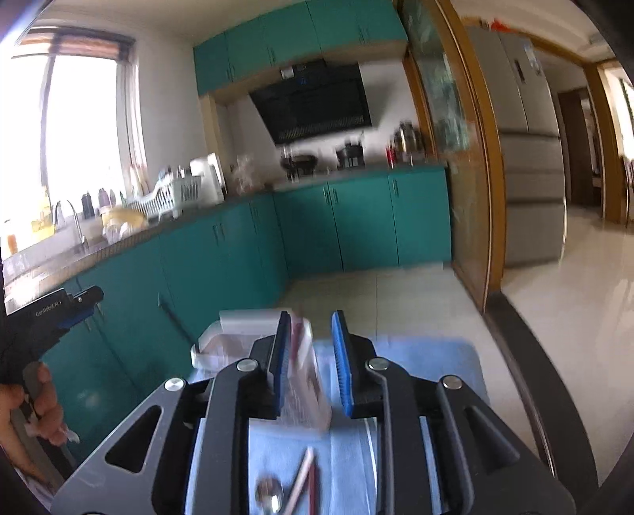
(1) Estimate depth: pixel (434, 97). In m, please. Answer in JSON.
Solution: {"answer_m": 1.31}
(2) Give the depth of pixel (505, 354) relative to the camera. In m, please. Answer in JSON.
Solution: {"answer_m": 0.79}
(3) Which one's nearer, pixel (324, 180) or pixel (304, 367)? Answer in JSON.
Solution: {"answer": "pixel (304, 367)"}
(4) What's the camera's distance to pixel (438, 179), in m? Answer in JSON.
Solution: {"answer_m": 1.48}
